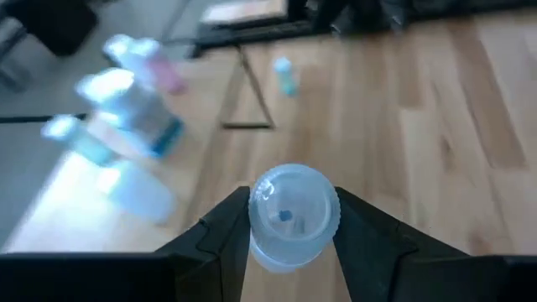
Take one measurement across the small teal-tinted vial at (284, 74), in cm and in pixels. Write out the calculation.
True size ≈ 6.9 cm
Edges: (280, 58), (291, 95)
Apparent size = √((291 - 280)² + (95 - 58)²) = 39 px
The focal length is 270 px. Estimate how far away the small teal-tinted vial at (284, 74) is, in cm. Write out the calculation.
Distance from the camera = focal length × true size / apparent size = 270 × 6.9 / 39 = 47.8 cm
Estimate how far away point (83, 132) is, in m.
0.271
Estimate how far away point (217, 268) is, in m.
0.057
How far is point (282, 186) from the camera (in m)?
0.095
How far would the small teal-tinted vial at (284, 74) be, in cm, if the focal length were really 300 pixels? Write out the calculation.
Distance from the camera = focal length × true size / apparent size = 300 × 6.9 / 39 = 53.1 cm
